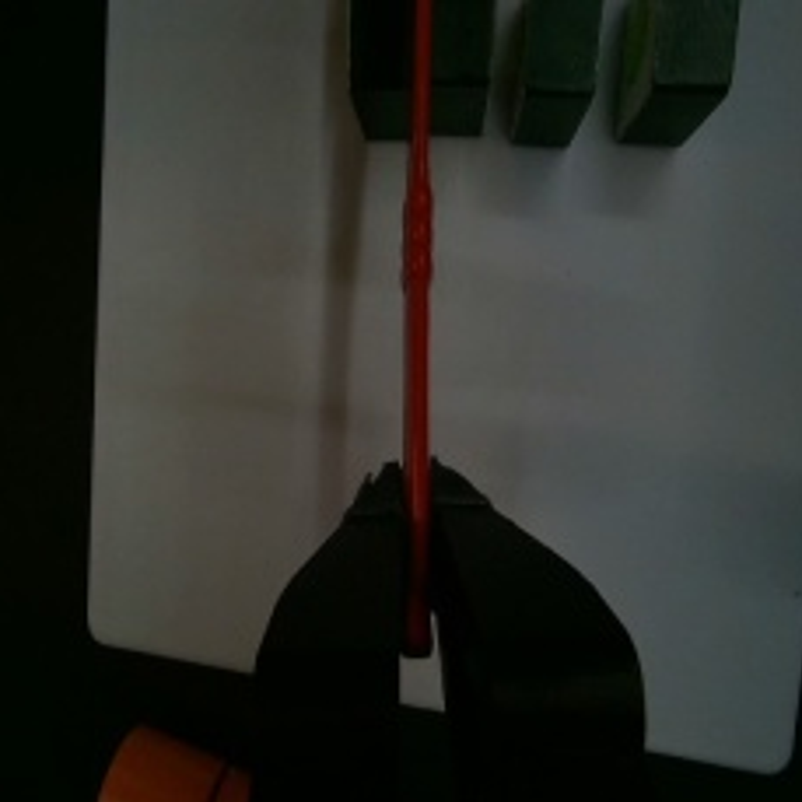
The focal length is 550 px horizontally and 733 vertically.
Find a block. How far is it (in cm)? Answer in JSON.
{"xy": [558, 40], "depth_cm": 14.6}
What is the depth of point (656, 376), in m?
0.186
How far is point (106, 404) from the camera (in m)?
0.210
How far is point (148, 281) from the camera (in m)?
0.204
